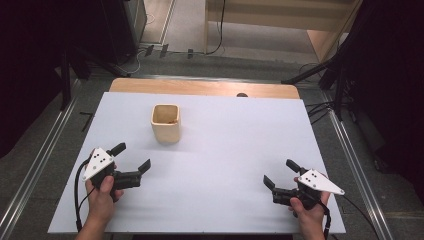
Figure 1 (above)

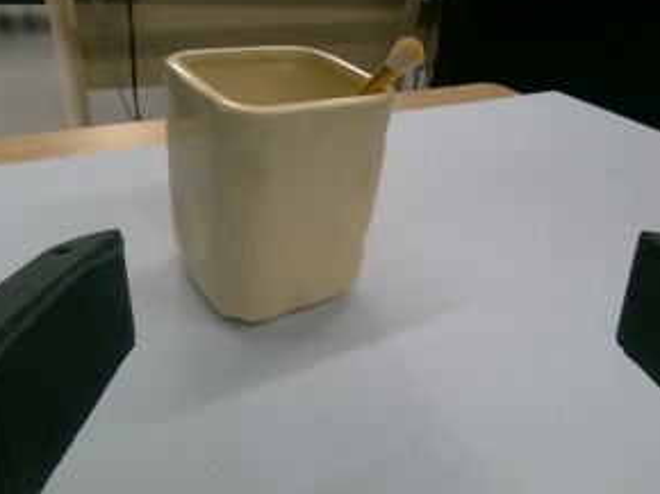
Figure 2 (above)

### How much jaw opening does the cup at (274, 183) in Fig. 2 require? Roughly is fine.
10 cm

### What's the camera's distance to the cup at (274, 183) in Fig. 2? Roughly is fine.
19 cm

